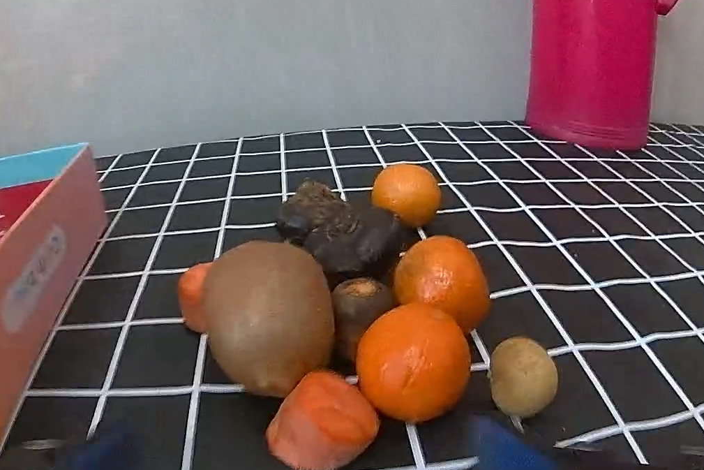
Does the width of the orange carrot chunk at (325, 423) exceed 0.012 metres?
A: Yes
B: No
A

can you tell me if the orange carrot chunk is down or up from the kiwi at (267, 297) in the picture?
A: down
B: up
A

